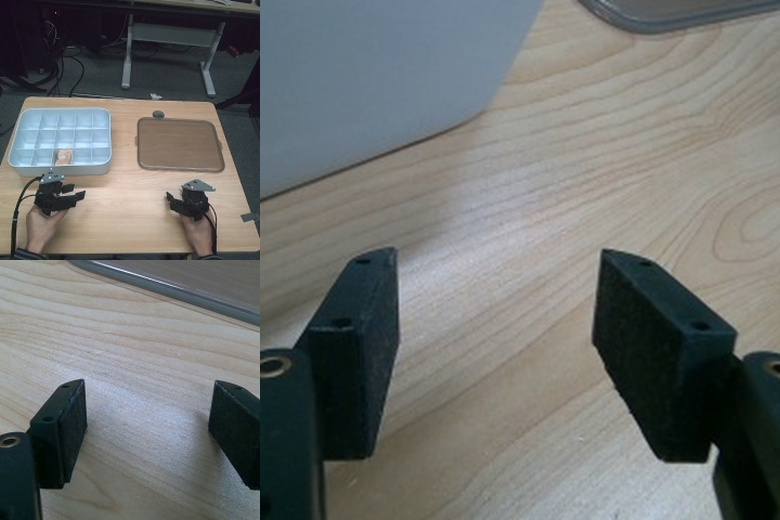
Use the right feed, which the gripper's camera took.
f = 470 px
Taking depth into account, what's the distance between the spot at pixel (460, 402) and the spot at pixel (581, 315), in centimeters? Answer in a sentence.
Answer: I get 5.4 cm.
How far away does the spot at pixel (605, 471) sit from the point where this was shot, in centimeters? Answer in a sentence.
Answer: The spot at pixel (605, 471) sits about 14.2 cm away.
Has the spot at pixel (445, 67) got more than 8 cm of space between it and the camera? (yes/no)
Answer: Yes
